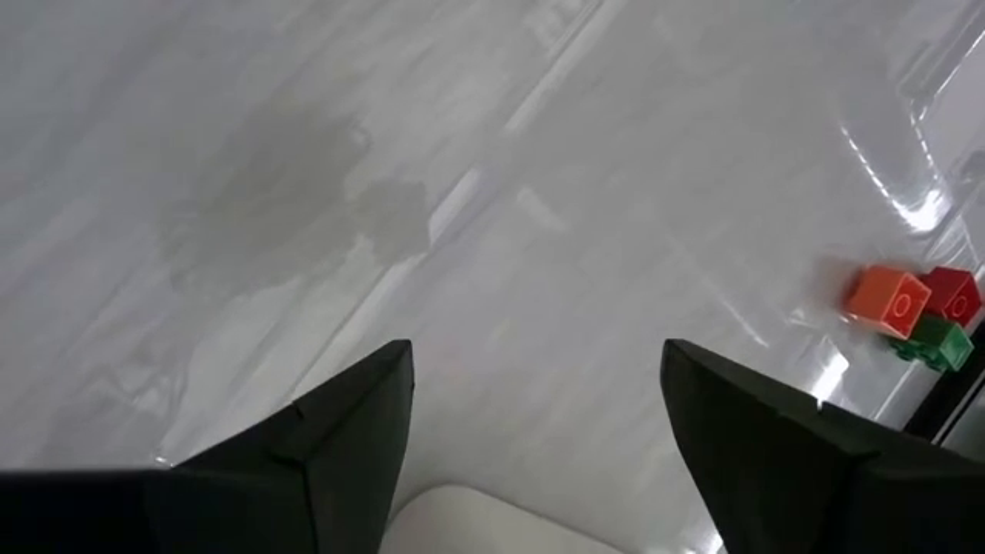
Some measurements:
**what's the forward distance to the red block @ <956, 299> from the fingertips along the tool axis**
Roughly 185 mm.

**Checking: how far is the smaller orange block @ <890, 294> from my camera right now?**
Looks like 282 mm.

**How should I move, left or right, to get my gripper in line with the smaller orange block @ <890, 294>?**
The smaller orange block @ <890, 294>? right.

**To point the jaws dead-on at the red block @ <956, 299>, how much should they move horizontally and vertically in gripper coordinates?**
Aligning the claw with the red block @ <956, 299> in the end effector's frame takes 273 mm to the right and 63 mm down.

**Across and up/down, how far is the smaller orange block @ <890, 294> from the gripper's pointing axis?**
Move 216 mm to the right and 52 mm down.

